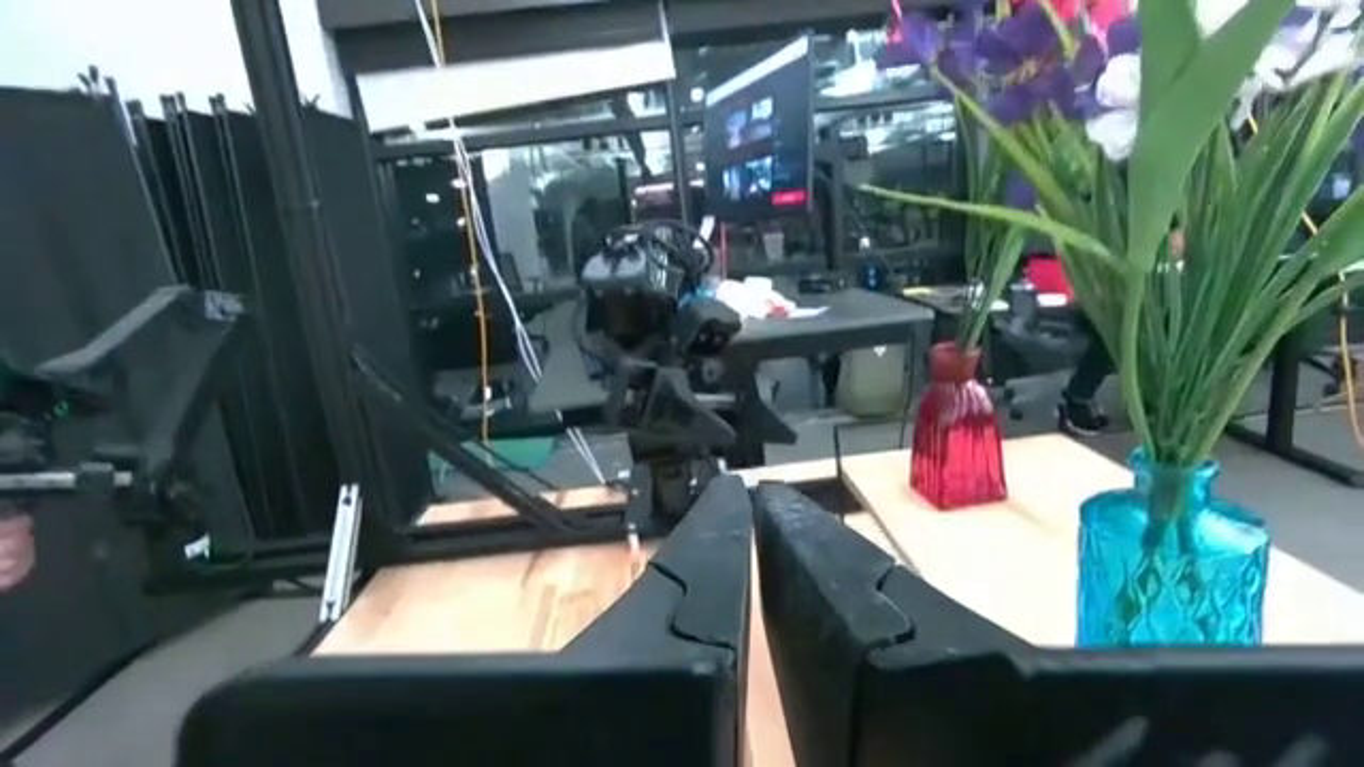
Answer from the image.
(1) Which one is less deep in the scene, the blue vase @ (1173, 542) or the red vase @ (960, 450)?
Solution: The blue vase
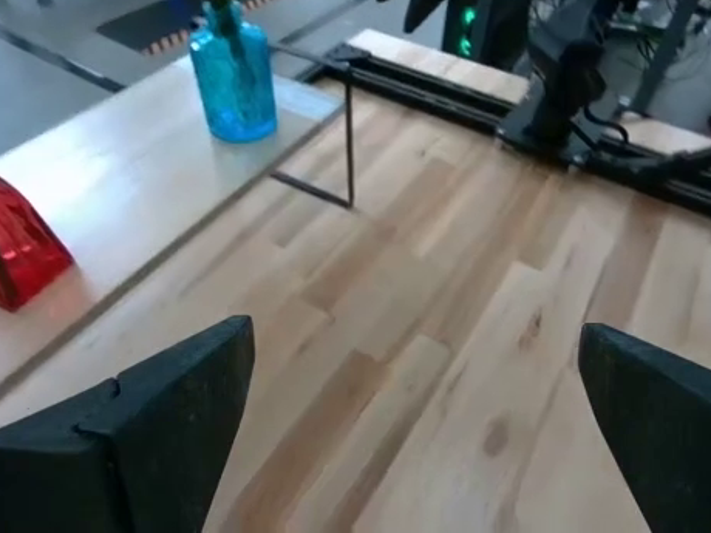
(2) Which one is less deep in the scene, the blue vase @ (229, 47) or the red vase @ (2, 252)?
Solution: The red vase
